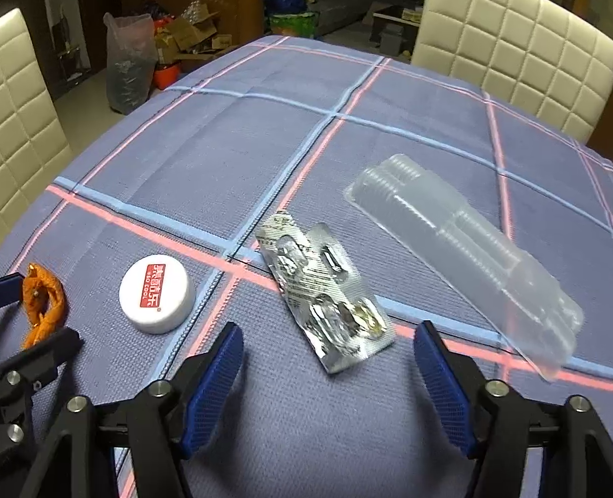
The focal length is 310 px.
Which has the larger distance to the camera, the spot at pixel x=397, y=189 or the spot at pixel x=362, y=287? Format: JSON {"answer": "spot at pixel x=397, y=189"}
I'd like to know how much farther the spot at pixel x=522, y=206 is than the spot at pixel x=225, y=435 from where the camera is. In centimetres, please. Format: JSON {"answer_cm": 9.1}
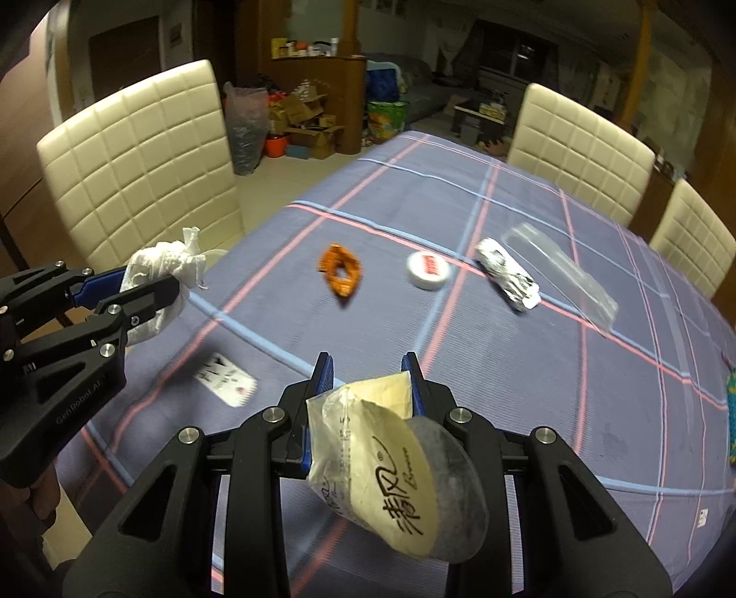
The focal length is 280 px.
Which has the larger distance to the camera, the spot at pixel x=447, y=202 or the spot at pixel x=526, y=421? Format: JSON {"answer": "spot at pixel x=447, y=202"}
